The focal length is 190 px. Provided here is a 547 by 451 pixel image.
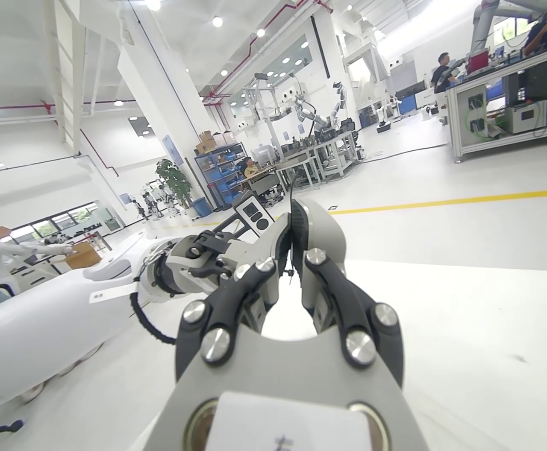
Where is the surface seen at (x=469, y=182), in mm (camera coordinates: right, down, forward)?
(1946, -313, 2058)

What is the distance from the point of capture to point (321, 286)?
0.081m

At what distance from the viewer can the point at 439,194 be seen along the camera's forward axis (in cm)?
208.2

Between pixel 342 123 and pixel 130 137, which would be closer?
pixel 342 123

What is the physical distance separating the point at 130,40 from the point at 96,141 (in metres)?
3.310

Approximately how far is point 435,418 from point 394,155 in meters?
4.491

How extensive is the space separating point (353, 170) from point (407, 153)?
3.503ft

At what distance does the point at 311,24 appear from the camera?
17.854 feet

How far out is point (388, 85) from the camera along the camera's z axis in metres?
5.903

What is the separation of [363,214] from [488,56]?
89.13 inches

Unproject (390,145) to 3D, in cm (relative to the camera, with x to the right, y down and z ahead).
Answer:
(246.4, -161.3, 465.0)

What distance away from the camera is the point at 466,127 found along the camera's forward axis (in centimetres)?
236.9

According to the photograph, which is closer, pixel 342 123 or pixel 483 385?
pixel 483 385

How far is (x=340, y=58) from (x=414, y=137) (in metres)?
3.223

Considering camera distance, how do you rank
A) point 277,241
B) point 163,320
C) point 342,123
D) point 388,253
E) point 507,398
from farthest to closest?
point 342,123
point 163,320
point 388,253
point 507,398
point 277,241

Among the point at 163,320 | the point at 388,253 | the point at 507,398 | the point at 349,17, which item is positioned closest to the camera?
the point at 507,398

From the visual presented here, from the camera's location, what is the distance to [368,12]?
17.744 feet

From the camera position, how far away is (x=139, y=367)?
4.914ft

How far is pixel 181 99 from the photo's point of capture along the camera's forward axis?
4.924m

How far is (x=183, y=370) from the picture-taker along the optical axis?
0.056 meters

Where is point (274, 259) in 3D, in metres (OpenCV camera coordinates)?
(-0.007, 0.023, 0.092)

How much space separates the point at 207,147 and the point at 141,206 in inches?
125.54
